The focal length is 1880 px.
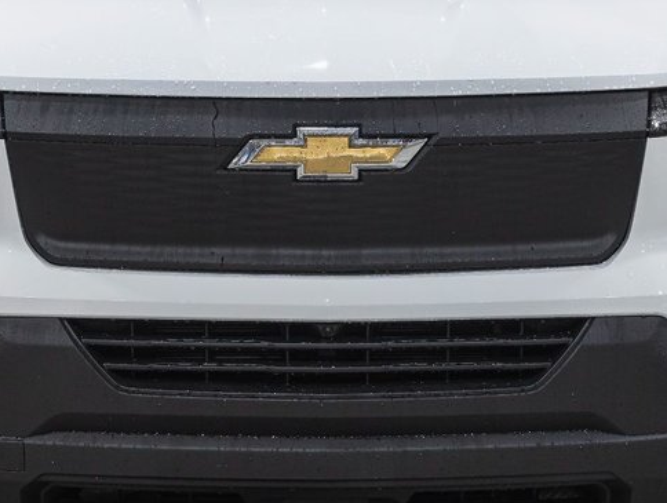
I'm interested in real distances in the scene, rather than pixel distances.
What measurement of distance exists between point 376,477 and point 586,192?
1.69 feet

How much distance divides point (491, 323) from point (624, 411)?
229mm

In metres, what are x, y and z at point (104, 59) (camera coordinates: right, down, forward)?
(-0.34, -0.28, 2.74)

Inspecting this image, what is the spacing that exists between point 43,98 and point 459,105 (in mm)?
604

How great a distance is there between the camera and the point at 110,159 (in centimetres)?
271

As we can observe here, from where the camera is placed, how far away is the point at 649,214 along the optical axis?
9.02 feet

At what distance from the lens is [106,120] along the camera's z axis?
2699 millimetres

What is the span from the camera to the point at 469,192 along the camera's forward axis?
2718 mm

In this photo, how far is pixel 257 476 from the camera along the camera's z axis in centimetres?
268

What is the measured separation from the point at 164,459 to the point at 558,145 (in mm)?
726

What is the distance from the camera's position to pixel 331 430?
8.84 ft

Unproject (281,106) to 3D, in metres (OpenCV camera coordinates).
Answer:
(-0.07, -0.21, 2.68)

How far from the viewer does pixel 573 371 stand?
269 centimetres

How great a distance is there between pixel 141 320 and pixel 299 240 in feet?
0.83

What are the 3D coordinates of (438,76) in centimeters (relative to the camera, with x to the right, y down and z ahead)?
(15, -25, 270)

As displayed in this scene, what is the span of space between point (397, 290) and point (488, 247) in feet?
0.50

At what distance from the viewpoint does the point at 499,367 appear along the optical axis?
271cm

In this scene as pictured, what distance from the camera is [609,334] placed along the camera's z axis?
8.84ft
